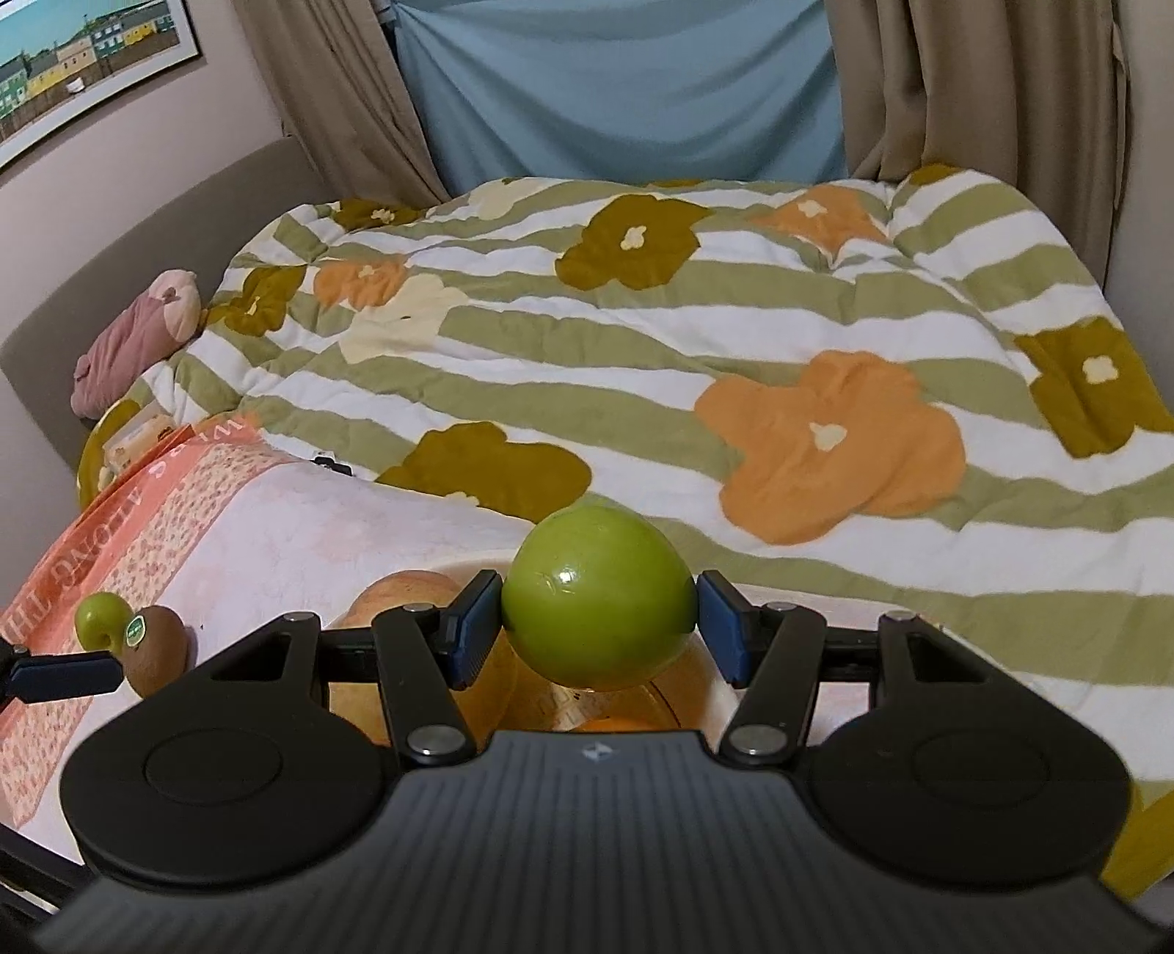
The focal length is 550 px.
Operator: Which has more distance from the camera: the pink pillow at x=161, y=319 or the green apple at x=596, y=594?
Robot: the pink pillow
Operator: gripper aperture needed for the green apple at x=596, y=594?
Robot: 1.8 inches
